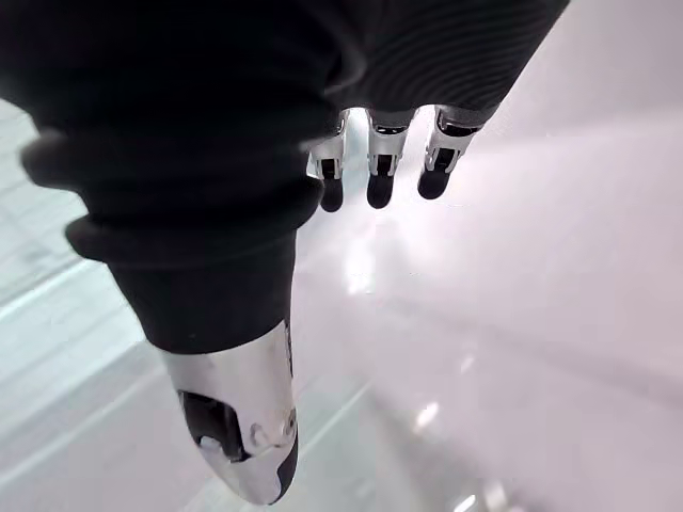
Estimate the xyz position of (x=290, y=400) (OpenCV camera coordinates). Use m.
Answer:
(-0.011, 0.036, 0.087)

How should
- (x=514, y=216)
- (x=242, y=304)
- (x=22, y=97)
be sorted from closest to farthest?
(x=22, y=97) → (x=242, y=304) → (x=514, y=216)

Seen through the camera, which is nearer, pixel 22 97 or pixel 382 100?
pixel 22 97

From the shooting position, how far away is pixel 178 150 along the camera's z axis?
0.048 metres

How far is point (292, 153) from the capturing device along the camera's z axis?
0.204 ft

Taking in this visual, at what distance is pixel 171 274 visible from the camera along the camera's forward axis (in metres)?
0.061

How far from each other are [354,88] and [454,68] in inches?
0.94

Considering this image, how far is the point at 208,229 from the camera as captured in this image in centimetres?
5.6

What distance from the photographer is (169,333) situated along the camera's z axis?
6.7 cm

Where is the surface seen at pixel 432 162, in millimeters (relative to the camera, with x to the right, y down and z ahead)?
(50, -53, 162)

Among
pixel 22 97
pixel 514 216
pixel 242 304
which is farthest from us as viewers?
pixel 514 216

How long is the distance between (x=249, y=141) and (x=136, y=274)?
3.3 centimetres

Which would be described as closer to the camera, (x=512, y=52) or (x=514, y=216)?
(x=512, y=52)

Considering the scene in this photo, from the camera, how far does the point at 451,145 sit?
0.488 ft

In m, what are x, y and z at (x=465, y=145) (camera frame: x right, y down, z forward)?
(0.062, -0.058, 0.151)

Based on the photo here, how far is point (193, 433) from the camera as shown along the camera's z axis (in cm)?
7.8

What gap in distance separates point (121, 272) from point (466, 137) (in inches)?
5.60

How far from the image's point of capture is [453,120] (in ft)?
0.426

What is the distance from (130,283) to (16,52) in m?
0.039

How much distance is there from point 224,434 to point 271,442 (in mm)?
13

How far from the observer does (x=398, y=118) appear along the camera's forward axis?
0.131 meters

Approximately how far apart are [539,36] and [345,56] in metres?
0.053
